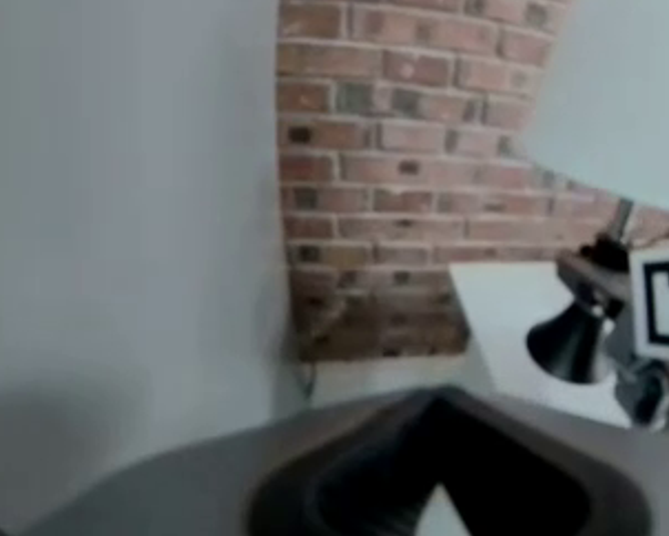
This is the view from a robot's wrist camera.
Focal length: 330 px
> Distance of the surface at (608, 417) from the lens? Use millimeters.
256 mm
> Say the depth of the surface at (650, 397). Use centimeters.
16.4 cm
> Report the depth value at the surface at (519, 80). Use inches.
17.2 in
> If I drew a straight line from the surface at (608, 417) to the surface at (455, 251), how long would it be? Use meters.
0.430 m
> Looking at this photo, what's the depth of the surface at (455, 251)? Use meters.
0.638 m
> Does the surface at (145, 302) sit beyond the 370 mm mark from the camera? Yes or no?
no
